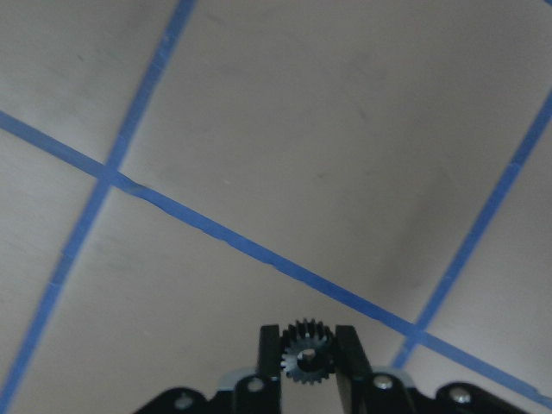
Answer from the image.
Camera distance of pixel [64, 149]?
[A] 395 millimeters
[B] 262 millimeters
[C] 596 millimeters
[B]
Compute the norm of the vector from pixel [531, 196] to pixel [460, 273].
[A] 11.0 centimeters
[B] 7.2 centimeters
[B]
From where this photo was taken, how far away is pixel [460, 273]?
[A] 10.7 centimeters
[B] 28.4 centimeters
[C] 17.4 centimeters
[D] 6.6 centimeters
[B]
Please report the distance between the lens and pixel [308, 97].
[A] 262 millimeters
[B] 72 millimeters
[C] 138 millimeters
[A]
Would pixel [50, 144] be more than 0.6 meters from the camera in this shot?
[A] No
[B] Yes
[A]
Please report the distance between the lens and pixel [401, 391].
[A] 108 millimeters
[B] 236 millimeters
[A]
